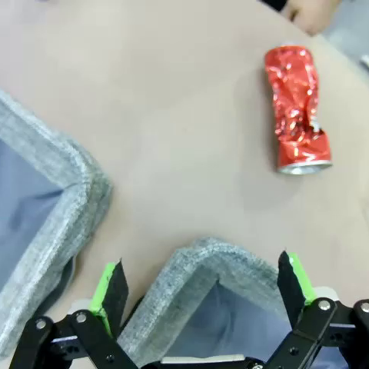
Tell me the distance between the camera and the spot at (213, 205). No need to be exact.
10 in
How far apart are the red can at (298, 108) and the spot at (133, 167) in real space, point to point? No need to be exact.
6 in
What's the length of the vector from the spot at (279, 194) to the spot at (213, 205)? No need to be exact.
3 in
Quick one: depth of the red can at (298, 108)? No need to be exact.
9 in
